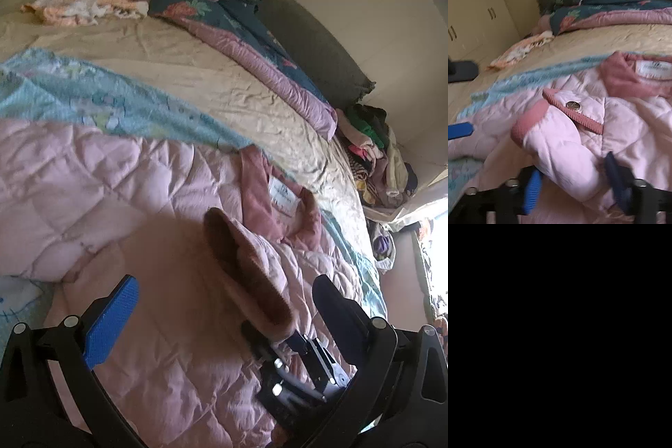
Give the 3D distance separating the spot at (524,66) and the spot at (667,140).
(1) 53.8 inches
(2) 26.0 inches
2
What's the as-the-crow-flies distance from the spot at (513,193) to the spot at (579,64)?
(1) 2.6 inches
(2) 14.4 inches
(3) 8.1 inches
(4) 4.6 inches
2
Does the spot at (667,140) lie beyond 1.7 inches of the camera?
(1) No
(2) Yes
2
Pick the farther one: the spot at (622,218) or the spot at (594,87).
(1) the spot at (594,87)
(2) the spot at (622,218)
1
